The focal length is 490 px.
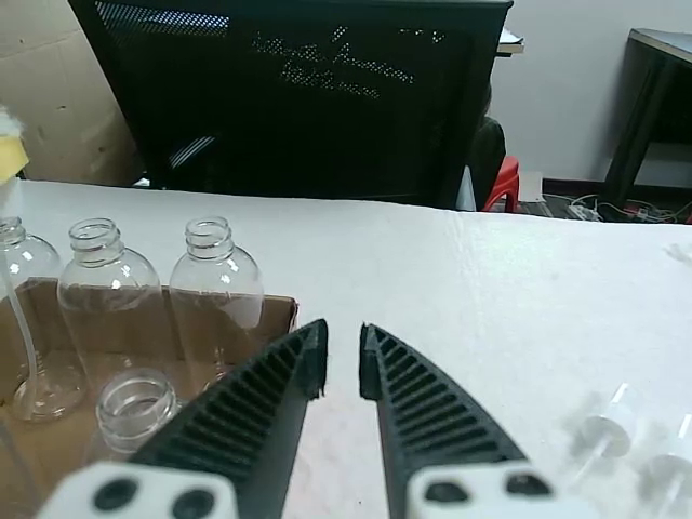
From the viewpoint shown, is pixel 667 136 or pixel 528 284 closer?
pixel 528 284

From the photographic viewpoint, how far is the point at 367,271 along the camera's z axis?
15.29 inches

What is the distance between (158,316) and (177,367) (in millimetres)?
55

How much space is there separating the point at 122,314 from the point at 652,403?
295 millimetres

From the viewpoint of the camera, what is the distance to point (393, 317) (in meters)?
0.343

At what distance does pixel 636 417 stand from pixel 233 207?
0.363m

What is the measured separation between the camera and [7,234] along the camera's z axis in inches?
8.22

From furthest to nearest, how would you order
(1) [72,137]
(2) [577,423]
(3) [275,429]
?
(1) [72,137] → (2) [577,423] → (3) [275,429]

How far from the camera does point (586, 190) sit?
2.522m

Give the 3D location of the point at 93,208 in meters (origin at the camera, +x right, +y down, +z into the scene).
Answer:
(-0.241, -0.047, 0.448)

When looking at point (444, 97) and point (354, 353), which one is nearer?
point (354, 353)

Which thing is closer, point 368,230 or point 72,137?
point 368,230

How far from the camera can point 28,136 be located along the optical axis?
113.4cm

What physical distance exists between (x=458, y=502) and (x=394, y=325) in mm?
265

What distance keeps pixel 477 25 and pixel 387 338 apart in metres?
0.437

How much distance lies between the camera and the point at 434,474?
0.078 metres

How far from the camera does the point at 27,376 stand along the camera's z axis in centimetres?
26.8

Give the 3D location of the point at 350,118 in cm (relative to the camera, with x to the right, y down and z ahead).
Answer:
(-0.8, -17.3, 59.6)

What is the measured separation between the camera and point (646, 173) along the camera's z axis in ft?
7.705

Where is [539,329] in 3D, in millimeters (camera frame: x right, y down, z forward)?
(127, 48, 342)

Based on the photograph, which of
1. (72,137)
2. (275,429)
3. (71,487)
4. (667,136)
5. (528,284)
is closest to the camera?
(71,487)

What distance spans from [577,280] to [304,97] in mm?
371

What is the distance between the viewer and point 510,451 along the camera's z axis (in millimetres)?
87
